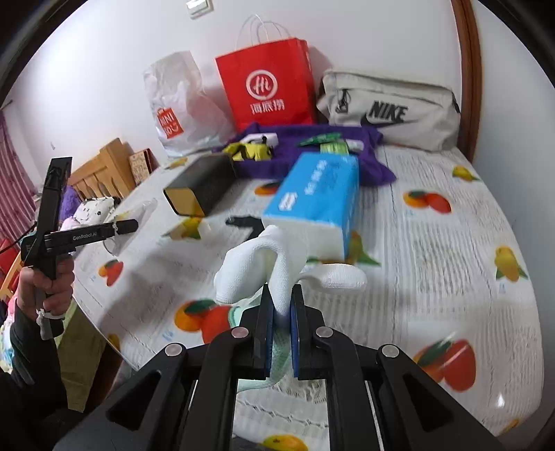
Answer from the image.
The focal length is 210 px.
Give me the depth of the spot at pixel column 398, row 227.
9.7 inches
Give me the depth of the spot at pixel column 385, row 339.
6.2 inches
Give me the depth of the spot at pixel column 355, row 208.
10.6 inches
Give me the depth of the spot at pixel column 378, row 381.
2.2 inches
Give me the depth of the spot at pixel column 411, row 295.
7.1 inches
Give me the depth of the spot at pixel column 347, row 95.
15.9 inches
